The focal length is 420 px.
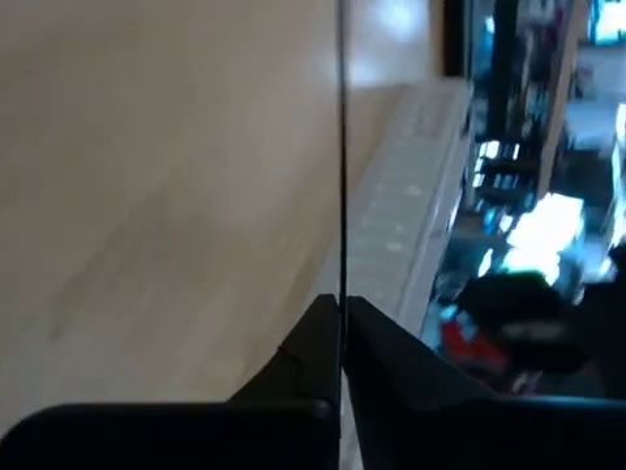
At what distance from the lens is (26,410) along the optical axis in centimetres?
8.3

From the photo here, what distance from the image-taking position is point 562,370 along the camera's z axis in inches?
9.18

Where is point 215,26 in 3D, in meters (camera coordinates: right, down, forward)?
(-0.028, -0.060, 0.122)

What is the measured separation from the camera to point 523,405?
0.04 m

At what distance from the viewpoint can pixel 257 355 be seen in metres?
0.16

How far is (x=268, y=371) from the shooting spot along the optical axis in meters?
0.07

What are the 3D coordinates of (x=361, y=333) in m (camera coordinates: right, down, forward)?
(0.009, 0.018, 0.080)

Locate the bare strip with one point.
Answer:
(343, 248)

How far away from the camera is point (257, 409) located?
3.5 centimetres

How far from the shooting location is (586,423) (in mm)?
36

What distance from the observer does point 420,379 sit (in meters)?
0.06
